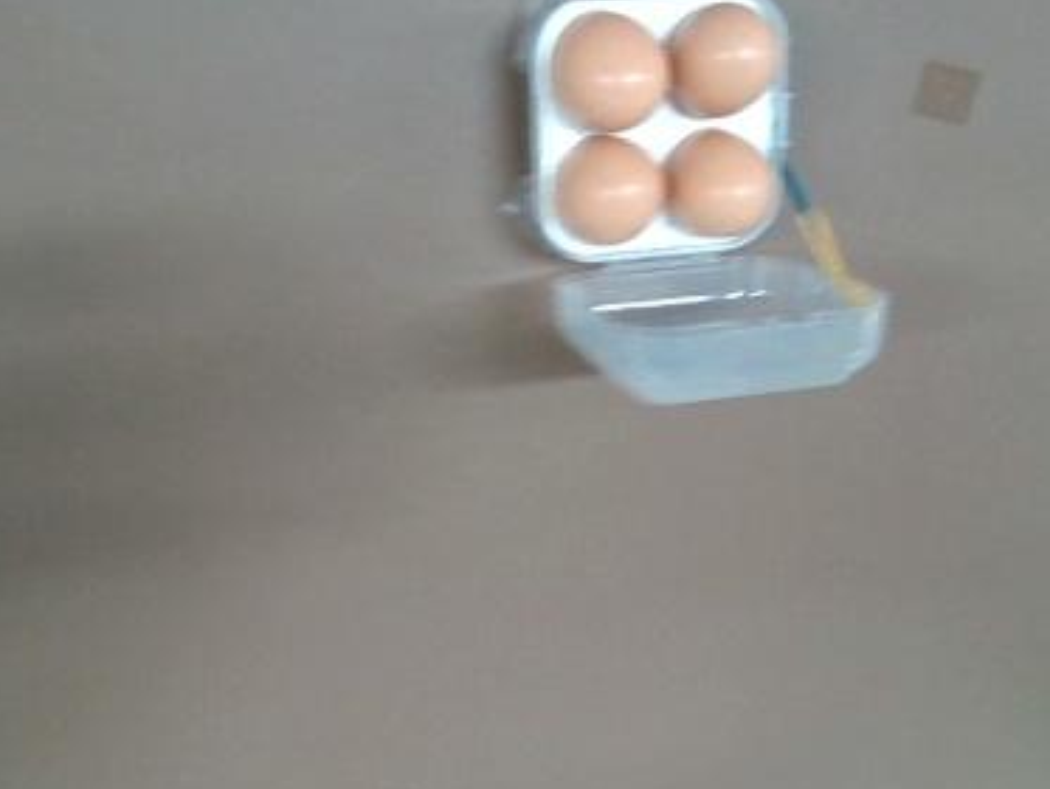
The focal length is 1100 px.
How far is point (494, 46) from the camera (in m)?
0.44
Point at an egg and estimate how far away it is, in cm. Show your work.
Pixel: (606, 60)
Edges: (565, 30), (649, 114)
Apparent size = sqrt((649 - 565)**2 + (114 - 30)**2) = 119 px
True size ~ 4.4 cm
Distance = focal length * true size / apparent size = 1100 * 4.4 / 119 = 40.7 cm
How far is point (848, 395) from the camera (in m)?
0.53
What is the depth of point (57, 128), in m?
0.41
